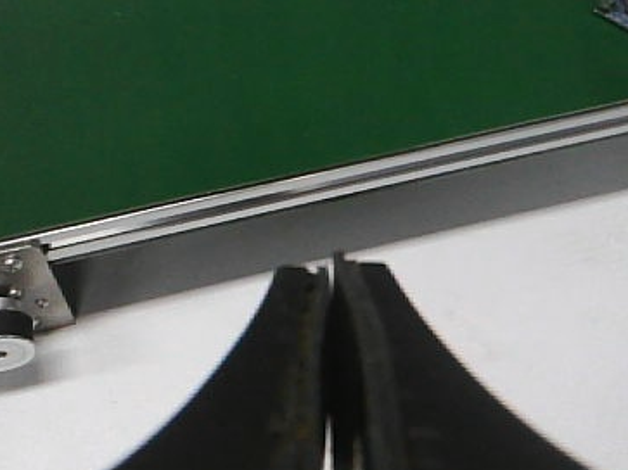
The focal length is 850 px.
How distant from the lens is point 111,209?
0.343 meters

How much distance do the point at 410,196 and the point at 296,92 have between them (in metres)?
0.090

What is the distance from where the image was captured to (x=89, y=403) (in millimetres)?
375

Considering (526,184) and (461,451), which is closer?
(461,451)

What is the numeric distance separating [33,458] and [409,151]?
0.650 feet

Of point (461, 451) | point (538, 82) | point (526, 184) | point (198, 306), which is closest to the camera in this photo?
point (461, 451)

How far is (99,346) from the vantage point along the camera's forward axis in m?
0.388

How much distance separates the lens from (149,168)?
352mm

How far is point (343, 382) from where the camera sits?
0.354 ft

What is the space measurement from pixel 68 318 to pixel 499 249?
0.657 feet

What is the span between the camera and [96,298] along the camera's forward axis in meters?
0.401

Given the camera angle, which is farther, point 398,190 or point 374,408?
point 398,190

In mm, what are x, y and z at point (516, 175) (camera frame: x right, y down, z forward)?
(103, -30, 428)

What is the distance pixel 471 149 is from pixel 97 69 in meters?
0.172

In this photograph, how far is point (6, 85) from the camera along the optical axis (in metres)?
0.379

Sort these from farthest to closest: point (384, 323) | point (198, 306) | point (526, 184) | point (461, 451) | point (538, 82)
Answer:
1. point (526, 184)
2. point (198, 306)
3. point (538, 82)
4. point (384, 323)
5. point (461, 451)

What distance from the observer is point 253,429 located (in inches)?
3.05

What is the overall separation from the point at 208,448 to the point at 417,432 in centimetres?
1.8

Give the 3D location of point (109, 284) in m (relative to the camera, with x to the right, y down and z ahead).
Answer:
(-0.095, 0.022, 0.405)

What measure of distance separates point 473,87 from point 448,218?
75mm

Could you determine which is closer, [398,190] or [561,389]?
[561,389]

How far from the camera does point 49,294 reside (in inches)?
14.49

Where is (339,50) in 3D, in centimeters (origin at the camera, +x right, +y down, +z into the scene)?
(1.2, -8.4, 38.2)
